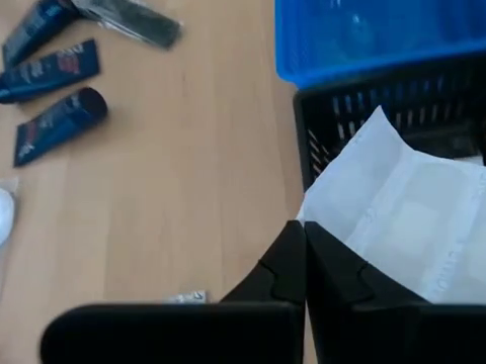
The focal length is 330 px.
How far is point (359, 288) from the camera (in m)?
0.064
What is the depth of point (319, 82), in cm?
17.6
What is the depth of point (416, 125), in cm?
20.0
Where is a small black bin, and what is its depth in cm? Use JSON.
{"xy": [448, 99], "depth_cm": 18.2}
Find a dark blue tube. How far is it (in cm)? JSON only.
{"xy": [78, 112], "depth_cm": 26.6}
